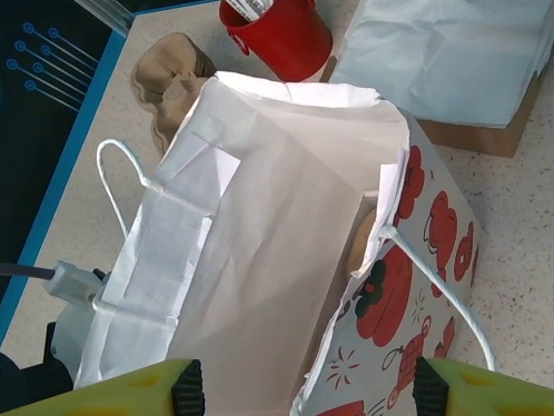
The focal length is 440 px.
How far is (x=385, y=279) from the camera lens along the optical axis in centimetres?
21.8

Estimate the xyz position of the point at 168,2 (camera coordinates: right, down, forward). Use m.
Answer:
(-0.203, -0.386, 0.835)

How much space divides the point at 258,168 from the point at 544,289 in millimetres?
258

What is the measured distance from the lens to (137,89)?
0.603m

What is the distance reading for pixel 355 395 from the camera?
0.712 feet

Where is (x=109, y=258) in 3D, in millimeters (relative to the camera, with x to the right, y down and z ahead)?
(-255, 78, 678)

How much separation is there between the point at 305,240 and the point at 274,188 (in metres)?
0.065

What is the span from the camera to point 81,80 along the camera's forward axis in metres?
0.895

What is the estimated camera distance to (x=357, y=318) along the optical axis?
7.95 inches

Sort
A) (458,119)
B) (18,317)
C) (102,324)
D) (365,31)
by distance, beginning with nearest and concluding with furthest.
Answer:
(102,324), (458,119), (365,31), (18,317)

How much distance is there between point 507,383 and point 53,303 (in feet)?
2.539

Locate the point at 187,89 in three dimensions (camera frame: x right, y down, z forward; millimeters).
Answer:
(-112, -148, 555)

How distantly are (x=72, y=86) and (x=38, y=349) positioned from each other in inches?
19.68

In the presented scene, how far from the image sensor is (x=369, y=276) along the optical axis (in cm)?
20.2

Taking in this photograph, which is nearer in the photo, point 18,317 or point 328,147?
point 328,147

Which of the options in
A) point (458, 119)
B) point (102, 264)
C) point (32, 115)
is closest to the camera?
point (458, 119)

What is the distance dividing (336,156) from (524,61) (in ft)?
0.654

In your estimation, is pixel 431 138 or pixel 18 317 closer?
pixel 431 138

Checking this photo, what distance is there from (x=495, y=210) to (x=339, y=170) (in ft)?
0.502

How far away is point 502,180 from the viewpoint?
395mm

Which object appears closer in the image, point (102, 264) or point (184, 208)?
point (184, 208)

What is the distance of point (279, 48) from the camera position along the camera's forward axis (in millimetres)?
521

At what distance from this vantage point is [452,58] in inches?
16.29
